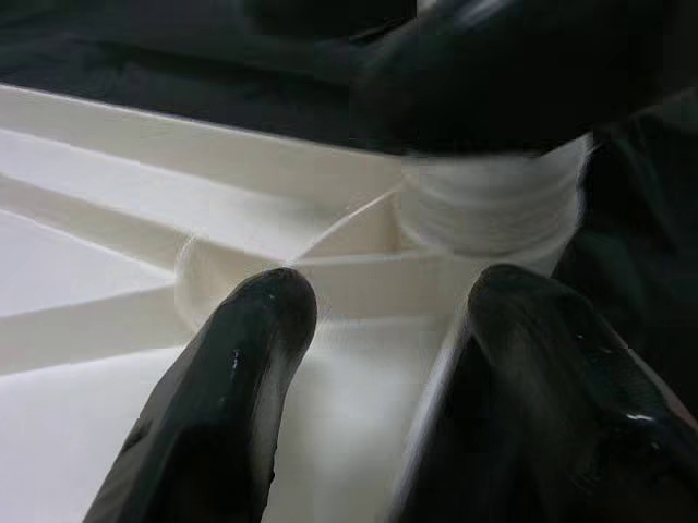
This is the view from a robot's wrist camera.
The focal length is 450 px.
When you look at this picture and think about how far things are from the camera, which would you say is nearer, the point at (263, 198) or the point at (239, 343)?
The point at (239, 343).
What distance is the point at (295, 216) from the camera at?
189 mm or so.
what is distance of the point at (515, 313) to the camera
Roughly 79 mm.
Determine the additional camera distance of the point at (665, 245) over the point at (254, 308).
Estimated 83 mm.
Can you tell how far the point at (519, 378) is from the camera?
Approximately 76 mm.
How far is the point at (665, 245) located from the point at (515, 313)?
Roughly 116 mm in a straight line.
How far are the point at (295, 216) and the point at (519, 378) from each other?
~131 mm
